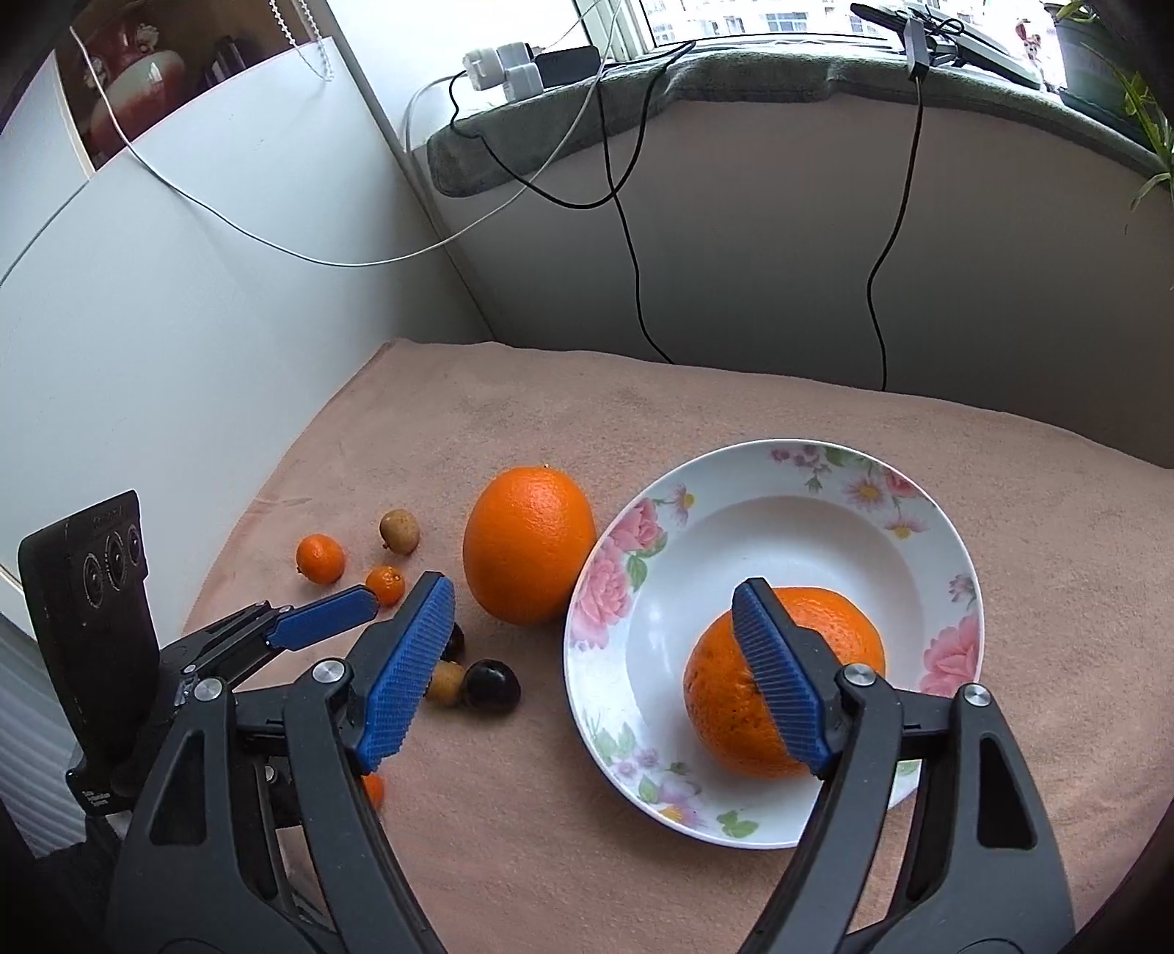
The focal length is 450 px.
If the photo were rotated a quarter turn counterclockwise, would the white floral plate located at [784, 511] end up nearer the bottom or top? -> Top
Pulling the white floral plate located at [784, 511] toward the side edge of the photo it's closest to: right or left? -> Right
